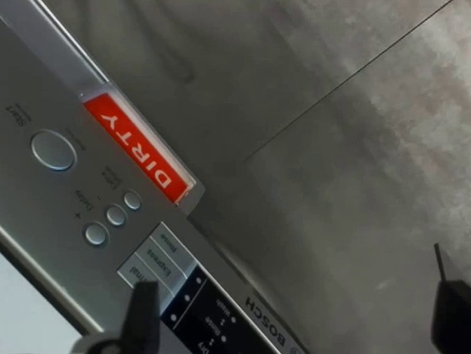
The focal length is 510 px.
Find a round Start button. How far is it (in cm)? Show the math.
Location: (53, 149)
Edges: (34, 135), (72, 166)
Size in pixels = sqrt((72 - 34)**2 + (166 - 135)**2) = 49 px
Physical size ~ 2.2 cm
Distance = focal length * physical size / size in pixels = 510 * 2.2 / 49 = 22.9 cm
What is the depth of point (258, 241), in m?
1.043
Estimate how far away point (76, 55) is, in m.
0.299
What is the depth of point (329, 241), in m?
1.022
